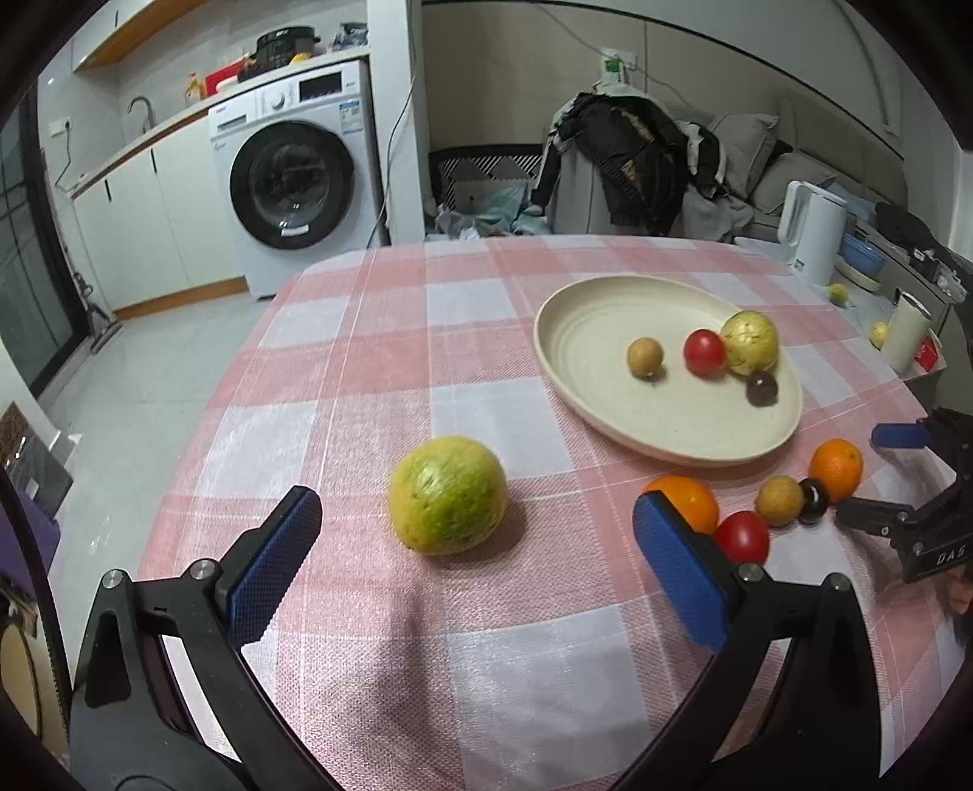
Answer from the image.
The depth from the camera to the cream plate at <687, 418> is 20.3cm.
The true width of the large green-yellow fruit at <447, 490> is 4.8cm.
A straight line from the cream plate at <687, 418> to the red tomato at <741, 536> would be 9.2cm long.
